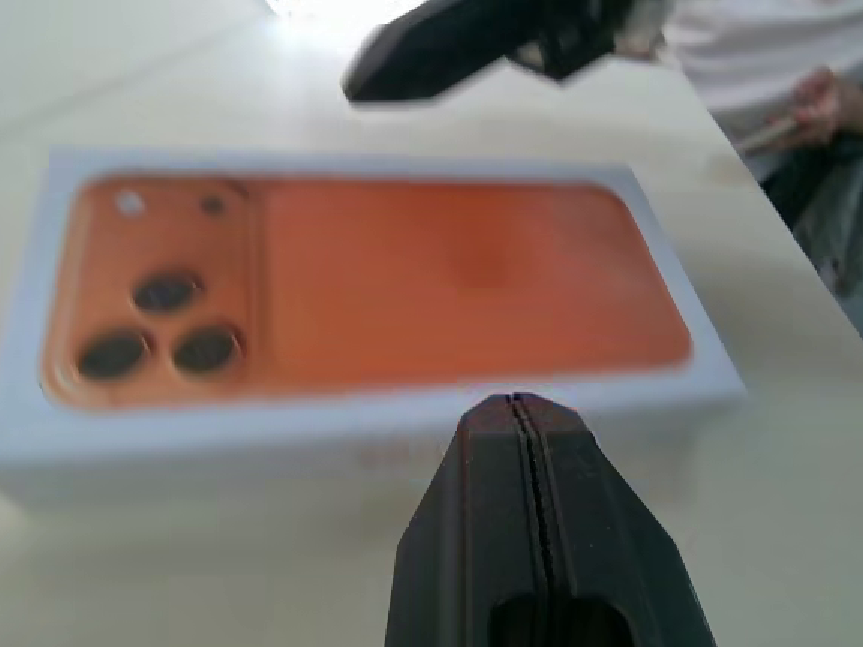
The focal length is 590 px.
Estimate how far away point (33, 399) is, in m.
0.133
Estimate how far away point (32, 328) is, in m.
0.140
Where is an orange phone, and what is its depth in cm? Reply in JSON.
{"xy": [215, 288], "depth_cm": 15.2}
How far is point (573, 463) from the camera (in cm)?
7.2
